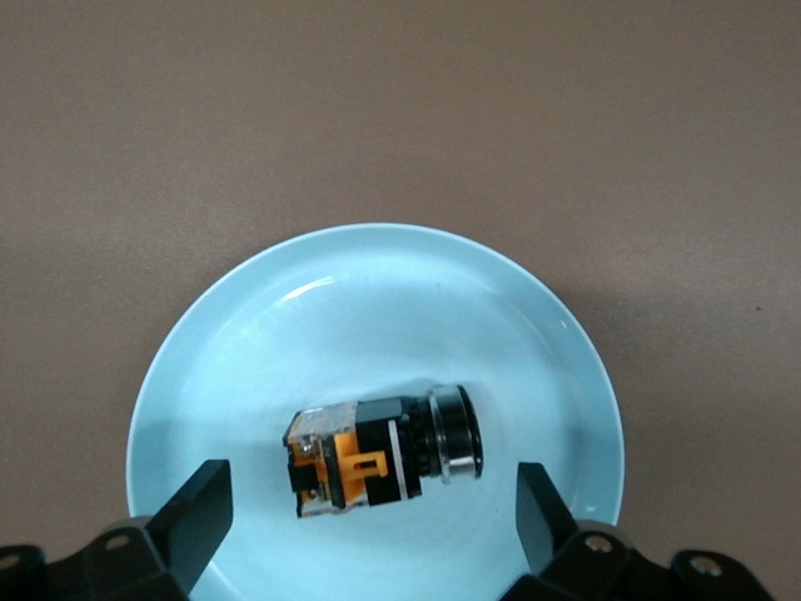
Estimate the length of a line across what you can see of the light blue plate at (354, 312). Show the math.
Physical span ≈ 17.9 cm
Opposite edges: (135, 412), (617, 412)
Span in pixels = 617 - 135 = 482 px
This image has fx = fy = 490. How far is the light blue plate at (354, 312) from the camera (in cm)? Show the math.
Distance from the camera = focal length · physical span / span in pixels = 490 · 17.9 / 482 = 18.2 cm
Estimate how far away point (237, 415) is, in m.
0.190
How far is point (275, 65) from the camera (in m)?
0.189
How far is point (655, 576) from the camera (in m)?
0.102
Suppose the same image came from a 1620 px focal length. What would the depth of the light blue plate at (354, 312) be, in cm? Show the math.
Distance from the camera = focal length · physical span / span in pixels = 1620 · 17.9 / 482 = 60.2 cm
